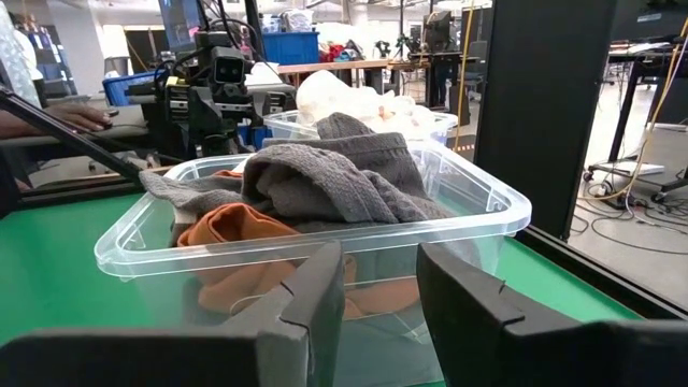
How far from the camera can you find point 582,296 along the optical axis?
0.35m

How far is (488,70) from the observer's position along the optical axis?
6.218ft

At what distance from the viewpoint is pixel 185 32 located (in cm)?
105.0

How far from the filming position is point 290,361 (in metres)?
0.05

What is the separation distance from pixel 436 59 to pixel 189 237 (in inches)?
202.33

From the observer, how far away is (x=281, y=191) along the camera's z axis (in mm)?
195

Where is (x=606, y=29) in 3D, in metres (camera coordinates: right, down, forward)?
(1.235, -0.780, 1.622)

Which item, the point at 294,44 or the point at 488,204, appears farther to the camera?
the point at 294,44

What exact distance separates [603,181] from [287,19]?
306.1 centimetres

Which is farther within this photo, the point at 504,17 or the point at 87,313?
the point at 504,17

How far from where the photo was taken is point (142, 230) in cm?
22.2

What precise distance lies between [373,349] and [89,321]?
29.4 centimetres

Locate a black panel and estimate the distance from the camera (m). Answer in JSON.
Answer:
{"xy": [548, 98], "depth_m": 1.830}

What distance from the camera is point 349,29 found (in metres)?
2.85

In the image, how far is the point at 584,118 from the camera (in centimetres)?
181.0

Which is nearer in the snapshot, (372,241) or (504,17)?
(372,241)

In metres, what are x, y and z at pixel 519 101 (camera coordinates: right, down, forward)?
(0.956, -0.511, 1.893)

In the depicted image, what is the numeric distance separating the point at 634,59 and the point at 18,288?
3722mm
